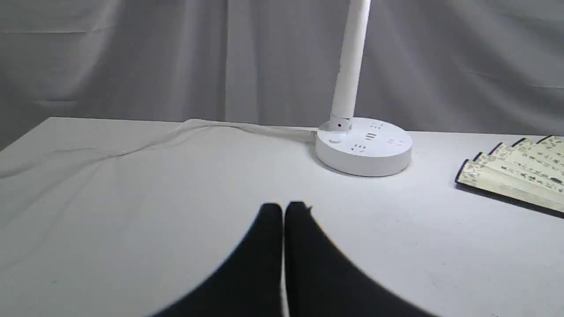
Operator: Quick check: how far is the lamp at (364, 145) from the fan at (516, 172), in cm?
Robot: 21.9
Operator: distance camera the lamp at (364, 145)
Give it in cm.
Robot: 57.4
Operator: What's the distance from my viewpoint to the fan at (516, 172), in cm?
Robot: 57.1
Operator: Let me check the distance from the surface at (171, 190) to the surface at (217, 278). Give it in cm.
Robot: 45.7
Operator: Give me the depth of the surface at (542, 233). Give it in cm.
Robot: 45.1
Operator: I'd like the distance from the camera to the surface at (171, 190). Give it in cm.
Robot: 51.2
